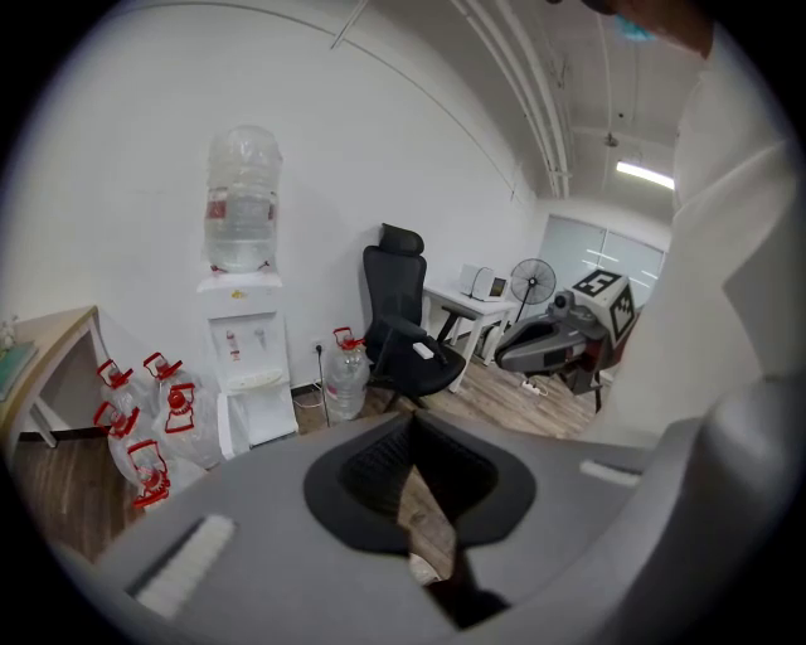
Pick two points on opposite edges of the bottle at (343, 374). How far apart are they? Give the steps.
Real span ≈ 23.2 cm
Edges: (327, 371), (368, 379)
Apparent span = √((368 - 327)² + (379 - 371)²) = 42 px
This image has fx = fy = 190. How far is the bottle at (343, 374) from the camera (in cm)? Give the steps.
Depth = focal length · real span / apparent span = 190 · 23.2 / 42 = 105.0 cm
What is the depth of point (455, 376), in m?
1.065
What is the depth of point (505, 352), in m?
0.212
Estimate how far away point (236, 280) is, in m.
0.522
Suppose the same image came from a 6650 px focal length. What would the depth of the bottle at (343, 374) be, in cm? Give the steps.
Depth = focal length · real span / apparent span = 6650 · 23.2 / 42 = 3673.3 cm
